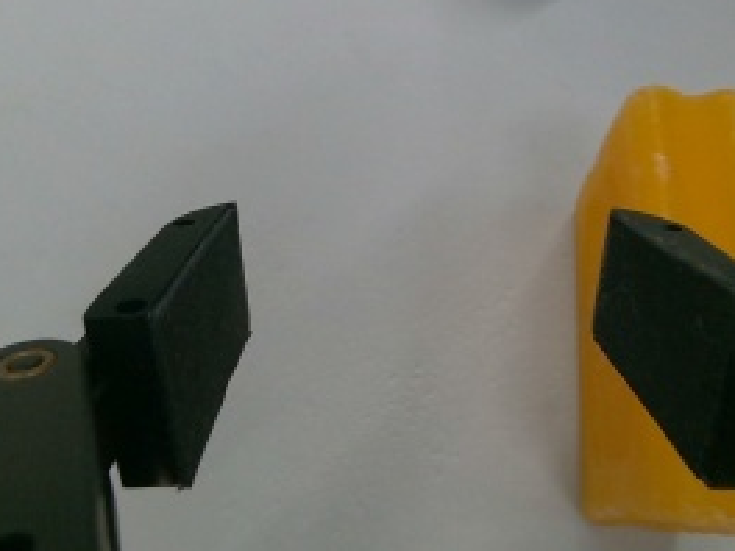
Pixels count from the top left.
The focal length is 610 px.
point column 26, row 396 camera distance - 69 millimetres.
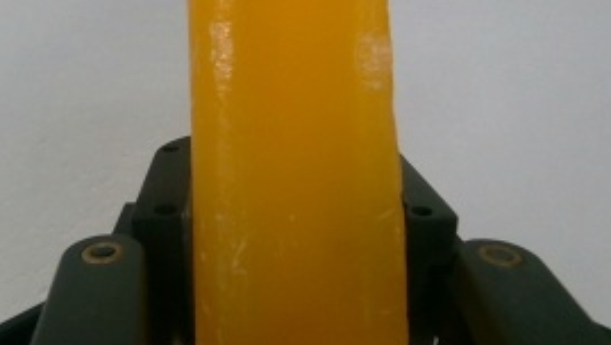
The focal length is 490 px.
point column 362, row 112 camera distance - 80 millimetres.
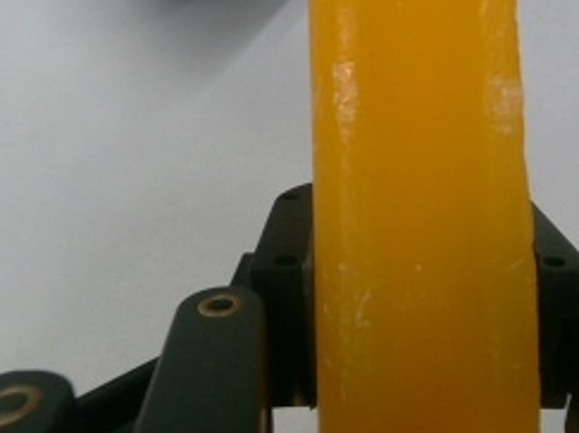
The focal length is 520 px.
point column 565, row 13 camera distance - 212 millimetres.
